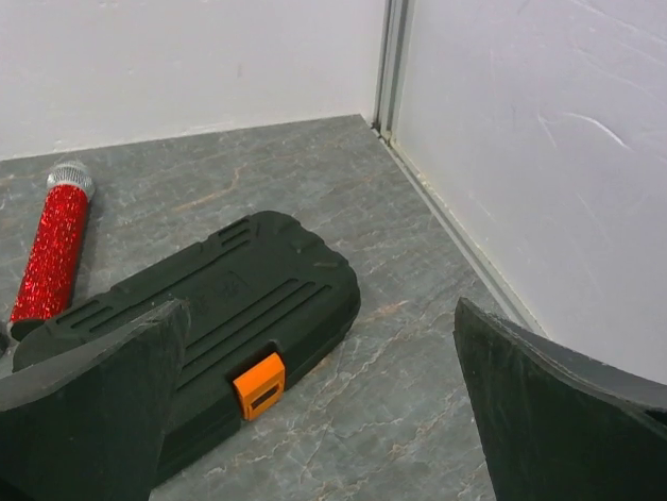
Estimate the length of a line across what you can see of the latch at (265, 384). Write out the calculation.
Actual size ≈ 3.8 cm
Endpoints: (240, 402), (285, 371)
Size in the image = sqrt((285 - 240)^2 + (402 - 371)^2) = 55 px
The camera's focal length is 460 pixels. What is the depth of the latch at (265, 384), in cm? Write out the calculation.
Distance from the camera = focal length * actual size / size in the image = 460 * 3.8 / 55 = 31.8 cm
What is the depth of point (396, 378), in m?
0.381
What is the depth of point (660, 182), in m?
0.314
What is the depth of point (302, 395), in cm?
37.0
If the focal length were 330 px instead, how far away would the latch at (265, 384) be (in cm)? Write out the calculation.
Distance from the camera = focal length * actual size / size in the image = 330 * 3.8 / 55 = 22.8 cm
